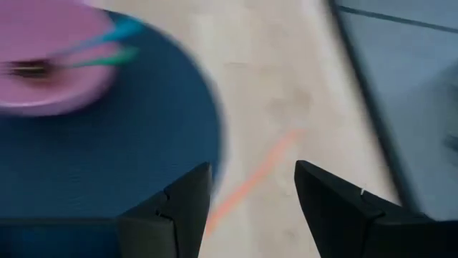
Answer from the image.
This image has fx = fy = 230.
Q: If the thin orange stick at [250, 182] were turned to face away from the green handle at [107, 59], which way would it face in the image, left or right?
A: right
Q: Setting something down next to the green handle at [107, 59] but not between the thin orange stick at [250, 182] and the green handle at [107, 59], which side of the green handle at [107, 59] should it go, right or left?
A: left
